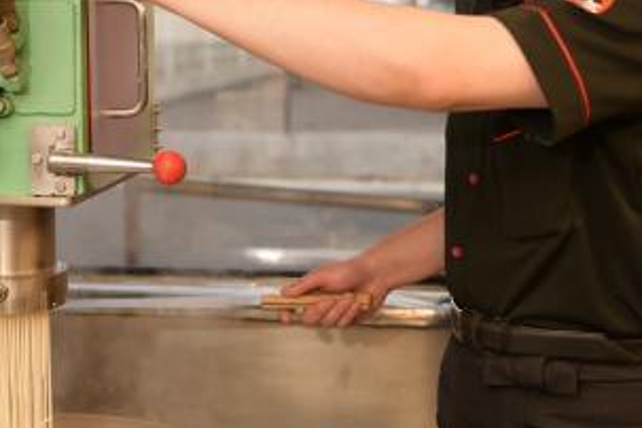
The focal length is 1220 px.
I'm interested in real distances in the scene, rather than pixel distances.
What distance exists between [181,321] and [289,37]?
125 cm

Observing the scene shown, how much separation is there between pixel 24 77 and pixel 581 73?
64cm

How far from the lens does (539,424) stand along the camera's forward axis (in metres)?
1.76

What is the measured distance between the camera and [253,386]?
2.54 metres

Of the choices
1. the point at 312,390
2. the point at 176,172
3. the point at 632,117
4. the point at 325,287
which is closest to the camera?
the point at 176,172

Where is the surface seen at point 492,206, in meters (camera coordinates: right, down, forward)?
(0.25, -0.01, 1.80)

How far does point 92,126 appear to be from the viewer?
4.38 feet

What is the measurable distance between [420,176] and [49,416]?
4.96ft

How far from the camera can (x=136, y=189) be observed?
2.87 metres

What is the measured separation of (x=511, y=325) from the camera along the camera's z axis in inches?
70.4

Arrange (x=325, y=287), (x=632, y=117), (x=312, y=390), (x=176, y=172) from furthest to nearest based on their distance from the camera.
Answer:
(x=312, y=390) > (x=325, y=287) > (x=632, y=117) > (x=176, y=172)

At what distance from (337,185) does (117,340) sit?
72 centimetres

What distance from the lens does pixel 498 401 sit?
1816 mm

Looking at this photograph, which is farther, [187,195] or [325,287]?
[187,195]

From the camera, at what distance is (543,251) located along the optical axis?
1.73 meters

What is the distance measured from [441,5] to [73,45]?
1.61 meters

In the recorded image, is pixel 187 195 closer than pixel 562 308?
No

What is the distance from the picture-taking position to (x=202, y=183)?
2989 mm

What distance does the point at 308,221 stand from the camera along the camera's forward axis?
9.79 feet

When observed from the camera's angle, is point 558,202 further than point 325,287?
No

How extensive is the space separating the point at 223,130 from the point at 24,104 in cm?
173

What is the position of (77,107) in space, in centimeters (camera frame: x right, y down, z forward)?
(-27, -12, 131)

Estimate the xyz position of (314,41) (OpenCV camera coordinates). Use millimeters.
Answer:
(-7, -191, 1350)
